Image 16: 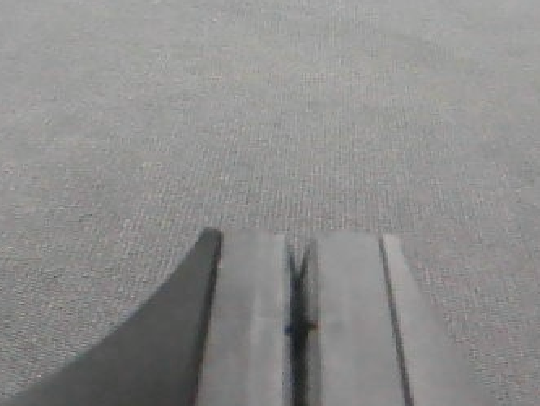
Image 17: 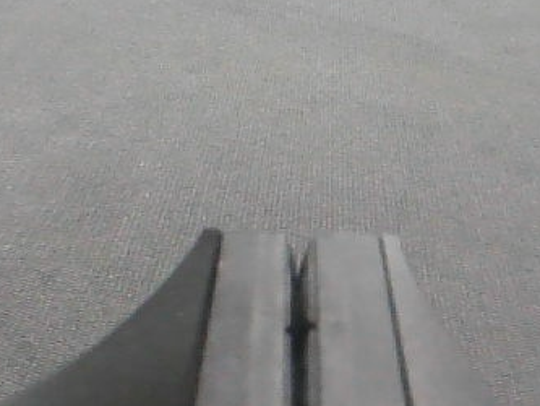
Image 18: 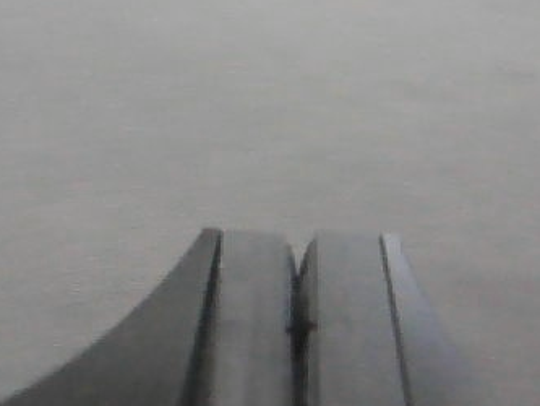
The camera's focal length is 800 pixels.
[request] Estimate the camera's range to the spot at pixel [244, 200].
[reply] Its depth is about 0.365 m.
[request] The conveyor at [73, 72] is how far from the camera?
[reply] 0.466 m or so.
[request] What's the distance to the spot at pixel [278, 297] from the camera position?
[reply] About 0.108 m.
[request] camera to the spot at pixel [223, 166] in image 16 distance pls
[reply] About 0.385 m.
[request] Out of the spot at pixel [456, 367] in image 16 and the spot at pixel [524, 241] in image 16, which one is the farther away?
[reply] The spot at pixel [524, 241] in image 16 is the farther one.
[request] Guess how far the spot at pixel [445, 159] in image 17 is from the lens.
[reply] Its depth is about 0.407 m.
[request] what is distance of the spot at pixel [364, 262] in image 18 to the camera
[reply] It's about 0.112 m away.
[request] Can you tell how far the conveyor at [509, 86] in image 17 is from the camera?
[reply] Maybe 0.489 m.
